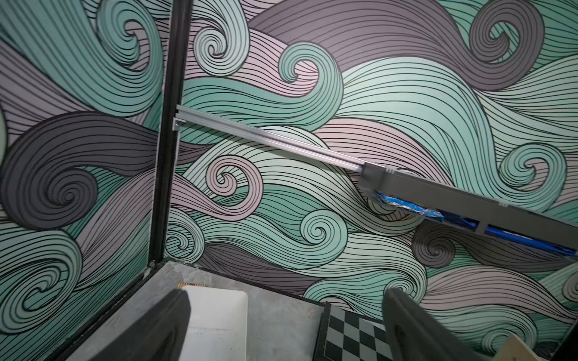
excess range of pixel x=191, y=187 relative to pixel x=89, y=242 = 0.176 m
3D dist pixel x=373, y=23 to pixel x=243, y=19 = 0.286 m
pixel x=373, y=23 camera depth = 0.442 m
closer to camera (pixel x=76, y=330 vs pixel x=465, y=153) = pixel x=76, y=330
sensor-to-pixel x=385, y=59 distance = 0.456 m
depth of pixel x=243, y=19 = 0.452 m
